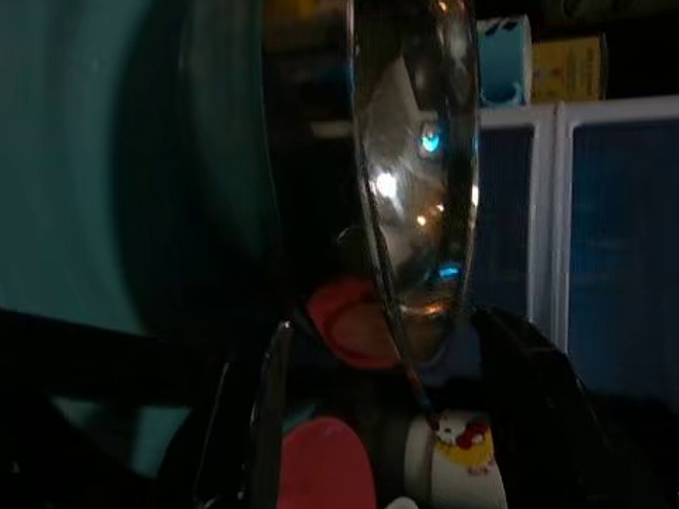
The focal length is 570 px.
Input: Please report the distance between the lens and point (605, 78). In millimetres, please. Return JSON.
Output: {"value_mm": 550}
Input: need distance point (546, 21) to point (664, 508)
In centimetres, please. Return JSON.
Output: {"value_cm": 58.9}
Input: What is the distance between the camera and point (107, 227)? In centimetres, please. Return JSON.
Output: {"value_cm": 14.4}
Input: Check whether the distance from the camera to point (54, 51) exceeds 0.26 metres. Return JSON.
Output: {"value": false}
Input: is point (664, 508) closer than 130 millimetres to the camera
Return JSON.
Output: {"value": true}
